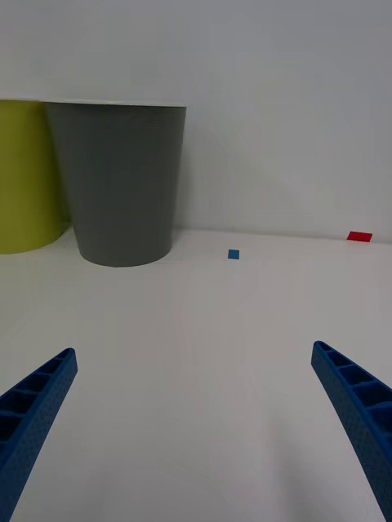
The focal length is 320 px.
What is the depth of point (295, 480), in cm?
21.9
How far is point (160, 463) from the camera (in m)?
0.226
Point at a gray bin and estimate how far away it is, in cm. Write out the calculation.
Location: (120, 180)
Edge pixels: (110, 265), (116, 105)
Size in the image = √((116 − 110)² + (265 − 105)²) = 160 px
Physical size ≈ 22.4 cm
Distance = focal length × physical size / size in the image = 320 × 22.4 / 160 = 44.8 cm
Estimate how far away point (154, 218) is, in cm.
47.7
